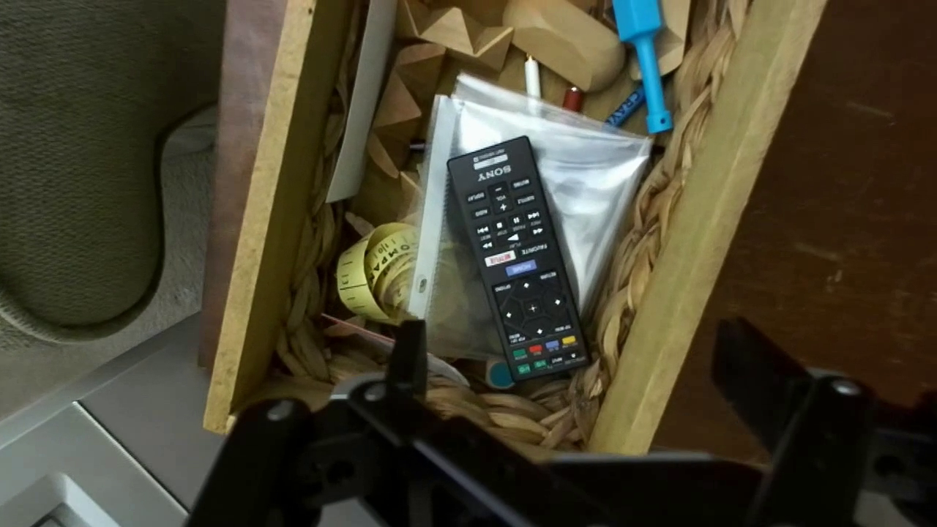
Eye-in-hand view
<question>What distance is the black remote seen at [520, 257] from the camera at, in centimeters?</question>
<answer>28.3 cm from the camera.</answer>
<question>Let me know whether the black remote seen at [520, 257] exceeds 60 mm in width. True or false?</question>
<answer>False.</answer>
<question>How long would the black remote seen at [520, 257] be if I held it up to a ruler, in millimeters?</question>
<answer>Somewhere around 127 mm.</answer>
